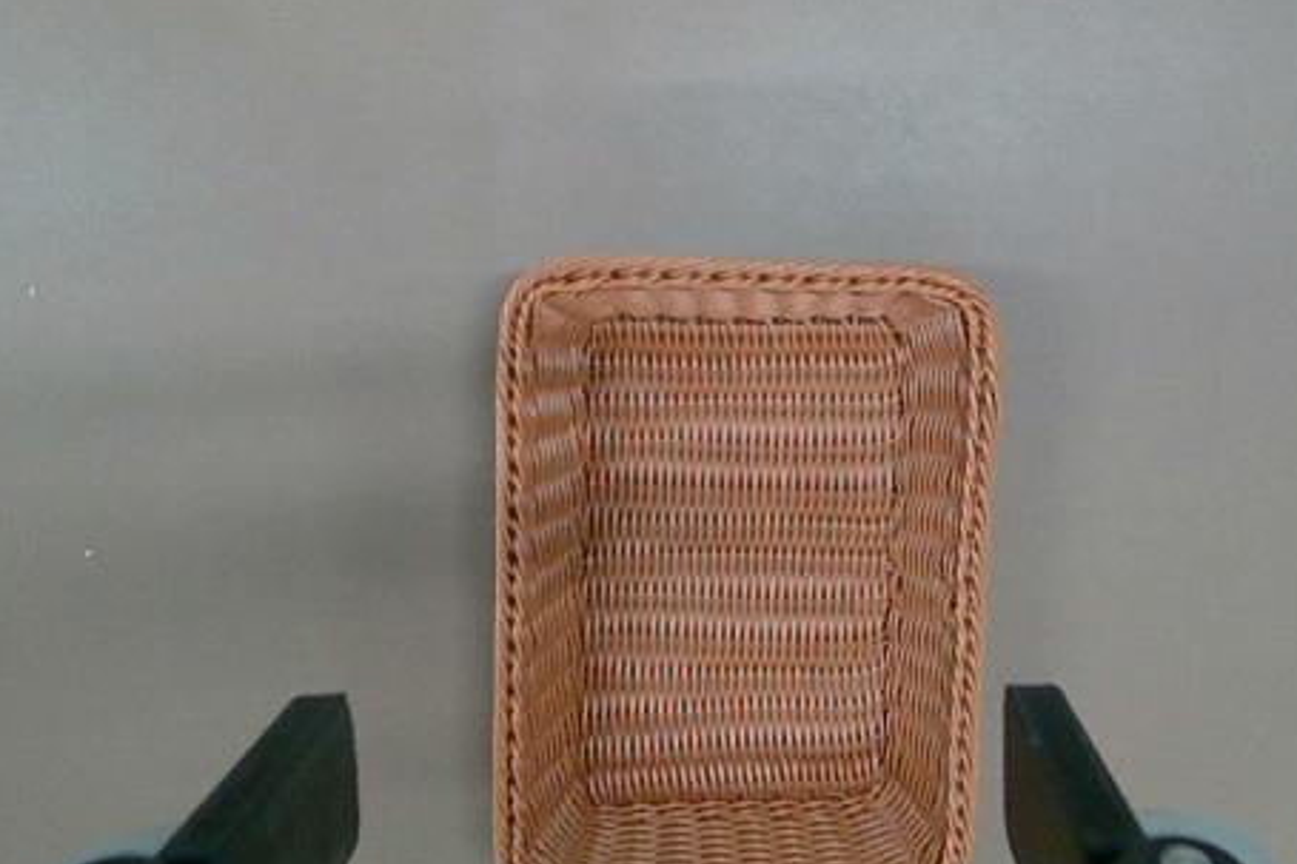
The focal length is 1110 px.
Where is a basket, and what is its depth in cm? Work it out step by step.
Location: (528, 588)
Edge pixels: (498, 589), (985, 592)
Apparent size = sqrt((985 - 498)^2 + (592 - 589)^2) = 487 px
True size: about 24.1 cm
Depth = focal length * true size / apparent size = 1110 * 24.1 / 487 = 54.9 cm
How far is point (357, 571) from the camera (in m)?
0.60
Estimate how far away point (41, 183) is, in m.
0.58
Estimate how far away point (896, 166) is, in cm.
59.1
